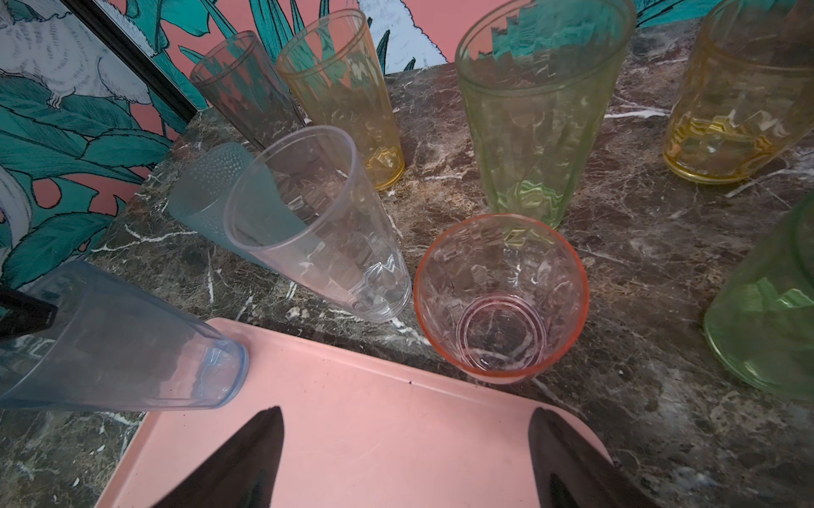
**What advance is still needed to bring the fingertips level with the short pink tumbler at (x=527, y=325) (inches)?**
approx. 4.2 inches

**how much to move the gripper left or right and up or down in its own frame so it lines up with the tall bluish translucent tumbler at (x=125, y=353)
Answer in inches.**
6.9 inches left, then 1.6 inches down

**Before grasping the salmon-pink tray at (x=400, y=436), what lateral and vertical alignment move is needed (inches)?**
0.0 inches left, then 4.3 inches down

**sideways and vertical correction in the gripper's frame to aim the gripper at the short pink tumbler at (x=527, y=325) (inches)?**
3.7 inches right, then 1.8 inches down

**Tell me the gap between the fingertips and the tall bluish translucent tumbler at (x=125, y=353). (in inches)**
approx. 7.7 inches

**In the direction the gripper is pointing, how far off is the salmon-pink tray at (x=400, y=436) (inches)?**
approx. 2.8 inches

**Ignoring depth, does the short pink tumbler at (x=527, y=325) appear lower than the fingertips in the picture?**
no

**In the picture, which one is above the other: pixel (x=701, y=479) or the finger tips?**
the finger tips

